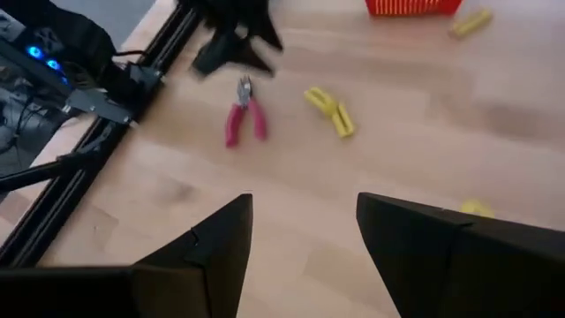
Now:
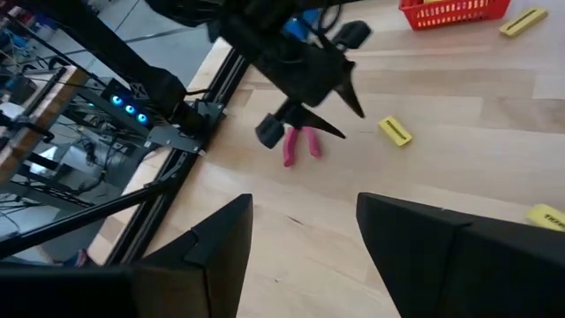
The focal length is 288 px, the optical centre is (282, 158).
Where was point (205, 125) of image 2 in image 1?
[138, 93]
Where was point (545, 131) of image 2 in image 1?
[479, 132]
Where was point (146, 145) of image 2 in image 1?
[65, 110]
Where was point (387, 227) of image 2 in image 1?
on the gripper
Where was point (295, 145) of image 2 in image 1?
[239, 125]
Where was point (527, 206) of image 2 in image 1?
[458, 203]
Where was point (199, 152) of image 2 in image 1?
[131, 123]
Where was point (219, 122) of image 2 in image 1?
[156, 91]
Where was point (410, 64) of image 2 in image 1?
[364, 51]
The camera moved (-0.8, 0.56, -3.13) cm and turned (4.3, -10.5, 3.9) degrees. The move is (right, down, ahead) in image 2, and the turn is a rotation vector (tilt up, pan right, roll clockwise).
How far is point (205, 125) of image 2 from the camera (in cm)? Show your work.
Same point in image 1: (138, 93)
Lens distortion: small
With the camera's turn undone = (138, 93) rotated by (-4.3, 10.5, -3.9) degrees = (197, 126)
Shift in x = 197 - 205 = -8 px, too small to triangulate
Estimated depth ≈ 61.8 cm
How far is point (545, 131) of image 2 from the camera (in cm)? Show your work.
Same point in image 1: (479, 132)
Lens distortion: small
With the camera's turn undone = (479, 132) rotated by (-4.3, 10.5, -3.9) degrees = (565, 134)
Shift in x = 565 - 545 = 20 px
Pixels from centre = 565 - 282 = 283 px
Depth = (focal length × move right - pixels from centre × move ahead) / shift = (288 × (-0.8) - 283 × (-3.13)) / 20 = (-230.4 - (-885.79)) / 20 = 655.39 / 20 = 32.8 cm
